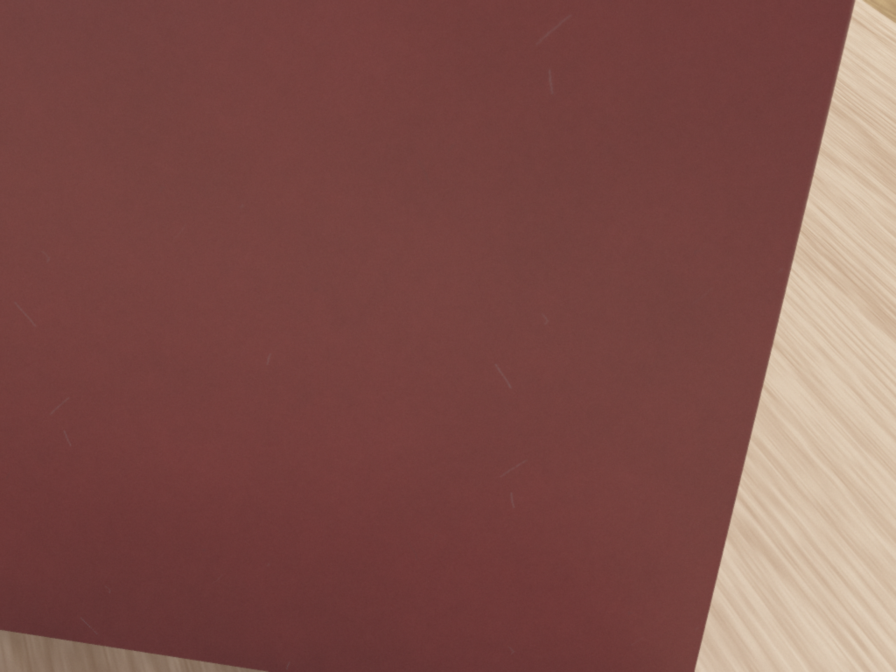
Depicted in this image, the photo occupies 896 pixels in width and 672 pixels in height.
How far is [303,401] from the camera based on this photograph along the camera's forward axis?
19.3cm

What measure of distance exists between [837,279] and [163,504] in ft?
0.63

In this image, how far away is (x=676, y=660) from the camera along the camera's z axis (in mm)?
215

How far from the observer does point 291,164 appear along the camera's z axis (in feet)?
0.55

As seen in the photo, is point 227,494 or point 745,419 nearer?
point 745,419

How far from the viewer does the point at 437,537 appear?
0.676 ft

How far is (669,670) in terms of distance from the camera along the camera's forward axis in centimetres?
21.7

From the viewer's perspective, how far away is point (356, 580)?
21.5cm

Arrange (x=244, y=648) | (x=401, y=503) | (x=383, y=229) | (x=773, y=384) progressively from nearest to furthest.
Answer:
1. (x=383, y=229)
2. (x=401, y=503)
3. (x=244, y=648)
4. (x=773, y=384)

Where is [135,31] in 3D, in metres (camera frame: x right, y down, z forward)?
(-0.037, -0.037, 0.160)

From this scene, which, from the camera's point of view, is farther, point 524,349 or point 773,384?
point 773,384

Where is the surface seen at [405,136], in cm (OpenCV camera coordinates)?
(-0.5, -2.4, 16.3)

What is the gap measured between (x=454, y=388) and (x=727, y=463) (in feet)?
0.13

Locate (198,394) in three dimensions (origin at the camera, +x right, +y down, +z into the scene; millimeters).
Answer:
(-37, 9, 195)

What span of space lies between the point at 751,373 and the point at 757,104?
4.0cm

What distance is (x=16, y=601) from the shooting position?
23.3 cm

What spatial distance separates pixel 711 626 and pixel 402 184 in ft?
0.39

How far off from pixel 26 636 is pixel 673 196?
14.6cm

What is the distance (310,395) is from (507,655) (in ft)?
0.20

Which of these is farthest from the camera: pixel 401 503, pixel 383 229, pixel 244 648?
pixel 244 648

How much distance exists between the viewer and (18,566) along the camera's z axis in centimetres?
22.7

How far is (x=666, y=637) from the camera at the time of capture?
0.21 m

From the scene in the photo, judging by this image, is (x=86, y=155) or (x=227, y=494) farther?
(x=227, y=494)
